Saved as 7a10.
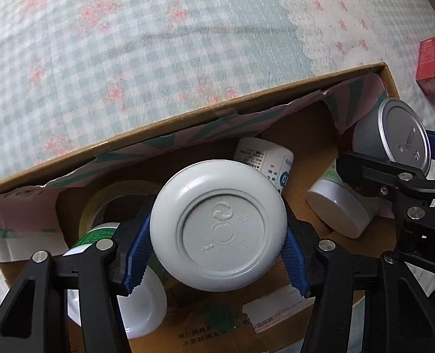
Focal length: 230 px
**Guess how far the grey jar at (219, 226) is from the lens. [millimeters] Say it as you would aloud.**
Eighty-two millimetres.

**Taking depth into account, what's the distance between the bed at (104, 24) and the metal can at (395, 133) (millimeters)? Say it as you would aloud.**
Two hundred sixty-five millimetres.

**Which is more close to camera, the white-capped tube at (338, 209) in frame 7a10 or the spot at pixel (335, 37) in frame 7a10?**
The white-capped tube at (338, 209) in frame 7a10.

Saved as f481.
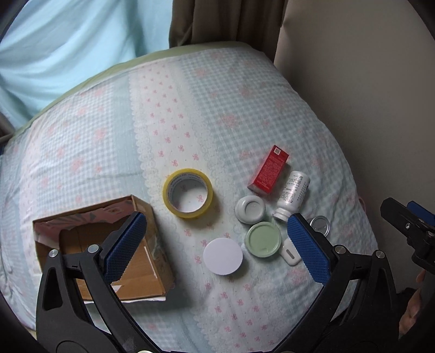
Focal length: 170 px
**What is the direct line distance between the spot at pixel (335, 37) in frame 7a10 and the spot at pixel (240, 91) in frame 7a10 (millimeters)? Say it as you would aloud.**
One hundred forty-six millimetres.

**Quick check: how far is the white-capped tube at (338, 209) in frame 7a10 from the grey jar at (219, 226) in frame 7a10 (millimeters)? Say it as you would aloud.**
One hundred thirty-eight millimetres.

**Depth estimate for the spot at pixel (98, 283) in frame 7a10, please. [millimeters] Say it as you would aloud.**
Fifty-nine millimetres.

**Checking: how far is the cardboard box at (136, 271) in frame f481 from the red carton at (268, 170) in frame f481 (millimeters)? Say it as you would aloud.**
Three hundred fifty millimetres.

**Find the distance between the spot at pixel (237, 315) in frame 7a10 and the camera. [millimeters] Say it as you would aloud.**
One hundred sixty-nine millimetres.

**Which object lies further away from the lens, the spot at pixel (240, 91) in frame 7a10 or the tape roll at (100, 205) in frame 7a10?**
The spot at pixel (240, 91) in frame 7a10.

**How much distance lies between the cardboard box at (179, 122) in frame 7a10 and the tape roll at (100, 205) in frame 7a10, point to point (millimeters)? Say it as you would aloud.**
Ninety-six millimetres.

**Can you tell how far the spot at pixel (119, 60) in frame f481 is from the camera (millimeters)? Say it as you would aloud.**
Six hundred thirty-six millimetres.

